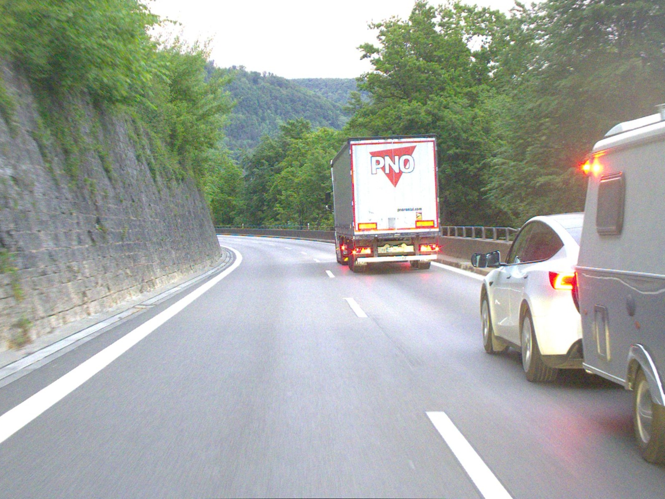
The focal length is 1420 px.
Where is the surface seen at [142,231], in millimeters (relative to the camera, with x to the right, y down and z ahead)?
(-4594, -434, 34341)

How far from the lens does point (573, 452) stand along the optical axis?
381 inches

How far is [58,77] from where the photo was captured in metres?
24.9

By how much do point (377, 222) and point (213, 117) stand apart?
21.5 metres

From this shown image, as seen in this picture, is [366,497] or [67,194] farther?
[67,194]

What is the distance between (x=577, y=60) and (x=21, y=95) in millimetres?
43684

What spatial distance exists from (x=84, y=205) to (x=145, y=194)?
11010mm

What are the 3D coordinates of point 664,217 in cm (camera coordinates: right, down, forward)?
(193, -19, 832)

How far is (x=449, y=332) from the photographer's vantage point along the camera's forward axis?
20.8 m

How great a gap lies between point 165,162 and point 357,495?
37.0 metres

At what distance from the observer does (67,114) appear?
1074 inches

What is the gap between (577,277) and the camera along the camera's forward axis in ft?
40.4

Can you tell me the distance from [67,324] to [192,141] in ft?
112

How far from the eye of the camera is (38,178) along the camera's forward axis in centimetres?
2223

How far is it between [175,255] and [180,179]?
29.8 feet

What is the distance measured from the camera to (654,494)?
813 cm

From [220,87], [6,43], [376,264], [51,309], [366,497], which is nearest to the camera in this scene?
[366,497]

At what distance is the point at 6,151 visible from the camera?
2059 centimetres

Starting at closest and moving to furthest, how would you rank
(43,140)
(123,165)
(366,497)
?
(366,497)
(43,140)
(123,165)

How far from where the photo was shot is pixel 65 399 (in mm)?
12860

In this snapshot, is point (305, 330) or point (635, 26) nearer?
point (305, 330)

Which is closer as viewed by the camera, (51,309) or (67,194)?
(51,309)

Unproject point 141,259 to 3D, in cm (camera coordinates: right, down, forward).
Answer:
(-434, 22, 3226)
